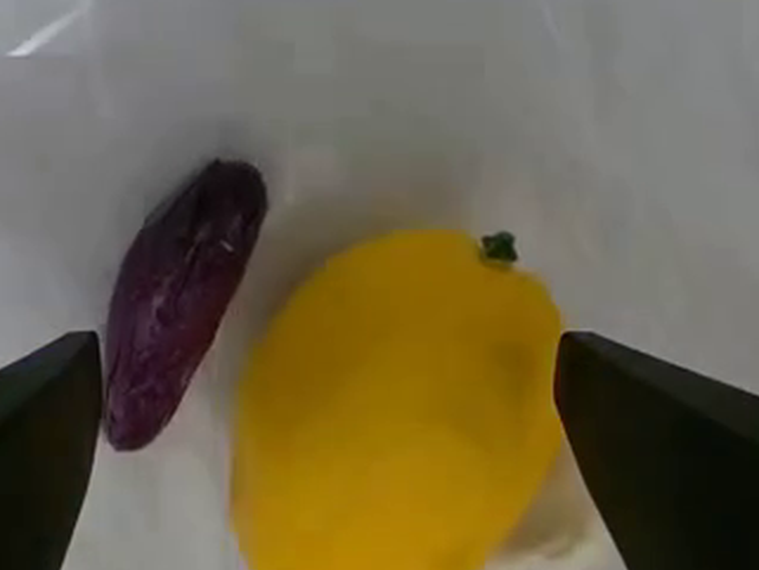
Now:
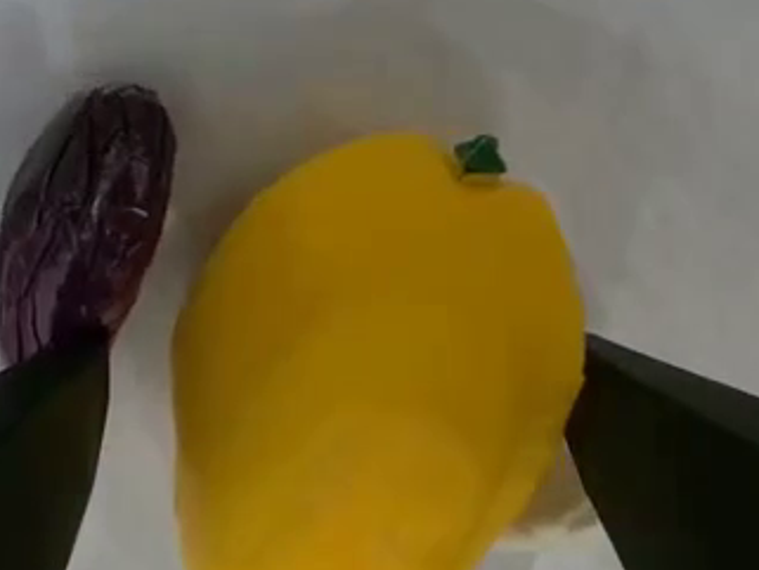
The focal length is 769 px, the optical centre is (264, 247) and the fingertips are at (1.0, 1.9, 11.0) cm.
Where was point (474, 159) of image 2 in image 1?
[495, 248]
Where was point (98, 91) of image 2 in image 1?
[217, 159]
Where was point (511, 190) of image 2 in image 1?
[520, 274]
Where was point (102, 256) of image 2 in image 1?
[195, 284]
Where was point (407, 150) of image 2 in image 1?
[446, 238]
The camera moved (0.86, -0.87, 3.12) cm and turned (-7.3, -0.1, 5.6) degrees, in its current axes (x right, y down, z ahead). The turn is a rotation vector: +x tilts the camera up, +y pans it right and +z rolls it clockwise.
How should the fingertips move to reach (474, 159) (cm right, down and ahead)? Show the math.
Match in image 1: (495, 248)
Lens distortion: small
Without the rotation = (495, 248) rotated by (7.3, 0.1, -5.6) degrees = (493, 127)
Disparity in y = 127 - 159 = -32 px
Pixels from centre = 127 - 247 = -120 px
Depth = (focal length × move down - pixels from centre × move ahead) / disparity = (769 × (-0.87) - (-120) × 3.12) / (-32) = (-669.03 - (-374.4)) / (-32) = -294.63 / (-32) = 9.2 cm
Right of the camera = (x - centre x) × depth / focal length = (474 - 264) × 9.2 / 769 = 2.5 cm
Down from the camera = (y - centre y) × depth / focal length = (159 - 247) × 9.2 / 769 = -1.1 cm
Offset = (right, down, depth) - fingertips = (2.5, -1.1, 9.2) - (1.0, 1.9, 11.0) = (1.5, -3.0, -1.8) cm
Between the fingers? no
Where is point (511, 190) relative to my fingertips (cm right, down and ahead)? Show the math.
Match in image 1: (520, 274)
Lens distortion: small
Without the rotation = (520, 274) rotated by (7.3, 0.1, -5.6) degrees = (520, 151)
Disparity in y = 151 - 190 = -39 px
Pixels from centre = 151 - 247 = -96 px
Depth = (focal length × move down - pixels from centre × move ahead) / disparity = (769 × (-0.87) - (-96) × 3.12) / (-39) = (-669.03 - (-299.52)) / (-39) = -369.51 / (-39) = 9.5 cm
Right of the camera = (x - centre x) × depth / focal length = (511 - 264) × 9.5 / 769 = 3.1 cm
Down from the camera = (y - centre y) × depth / focal length = (190 - 247) × 9.5 / 769 = -0.7 cm
Offset = (right, down, depth) - fingertips = (3.1, -0.7, 9.5) - (1.0, 1.9, 11.0) = (2.1, -2.6, -1.5) cm
Between the fingers? no
